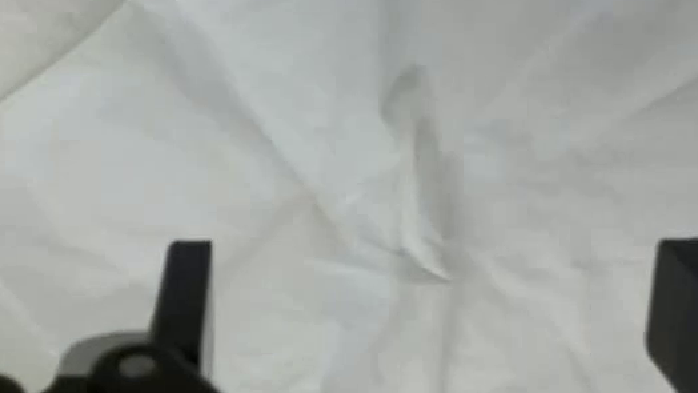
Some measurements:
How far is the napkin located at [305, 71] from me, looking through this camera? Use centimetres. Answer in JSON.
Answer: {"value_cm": 24.7}
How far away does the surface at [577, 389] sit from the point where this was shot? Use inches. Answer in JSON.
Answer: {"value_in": 11.5}
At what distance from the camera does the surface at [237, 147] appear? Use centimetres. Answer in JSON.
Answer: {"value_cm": 25.3}
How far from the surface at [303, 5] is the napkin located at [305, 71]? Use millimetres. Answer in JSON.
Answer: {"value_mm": 17}
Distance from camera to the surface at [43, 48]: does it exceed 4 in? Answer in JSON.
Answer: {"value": true}
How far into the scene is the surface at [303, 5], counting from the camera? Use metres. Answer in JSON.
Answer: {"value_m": 0.241}
